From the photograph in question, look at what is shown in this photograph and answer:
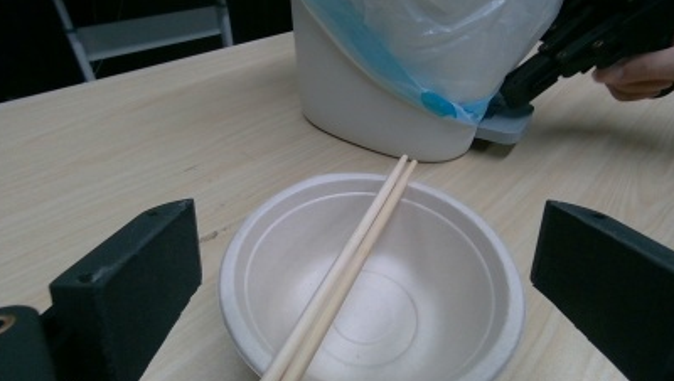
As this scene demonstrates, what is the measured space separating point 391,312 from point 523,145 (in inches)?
8.79

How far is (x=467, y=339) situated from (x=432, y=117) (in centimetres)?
16.7

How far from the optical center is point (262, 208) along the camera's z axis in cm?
19.4

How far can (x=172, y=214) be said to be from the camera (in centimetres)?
7.9

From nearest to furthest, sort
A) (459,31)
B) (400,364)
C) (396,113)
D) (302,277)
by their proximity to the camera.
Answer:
(400,364) < (302,277) < (459,31) < (396,113)

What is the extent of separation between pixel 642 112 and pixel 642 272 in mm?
434

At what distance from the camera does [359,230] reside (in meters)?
0.173

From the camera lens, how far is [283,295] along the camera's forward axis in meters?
0.195

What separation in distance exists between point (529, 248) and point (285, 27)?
249.0 centimetres

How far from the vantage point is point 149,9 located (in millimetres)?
1865

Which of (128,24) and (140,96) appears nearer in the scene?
(140,96)

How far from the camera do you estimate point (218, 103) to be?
0.395 metres

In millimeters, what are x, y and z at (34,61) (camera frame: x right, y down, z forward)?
(-1412, -602, 1677)

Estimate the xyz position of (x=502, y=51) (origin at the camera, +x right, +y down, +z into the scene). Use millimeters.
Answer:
(111, -93, 245)

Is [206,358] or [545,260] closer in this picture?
[545,260]

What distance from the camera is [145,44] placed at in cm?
179.8

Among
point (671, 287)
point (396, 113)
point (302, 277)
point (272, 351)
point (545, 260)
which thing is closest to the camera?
point (671, 287)

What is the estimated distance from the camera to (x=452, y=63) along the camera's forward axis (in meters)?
0.242

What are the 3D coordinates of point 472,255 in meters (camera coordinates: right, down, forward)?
(0.068, 0.033, 0.184)

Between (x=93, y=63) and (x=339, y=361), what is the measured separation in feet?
6.746

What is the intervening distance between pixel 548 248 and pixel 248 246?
130 millimetres

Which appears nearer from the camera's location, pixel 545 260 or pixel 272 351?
pixel 545 260

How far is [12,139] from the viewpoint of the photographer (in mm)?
334
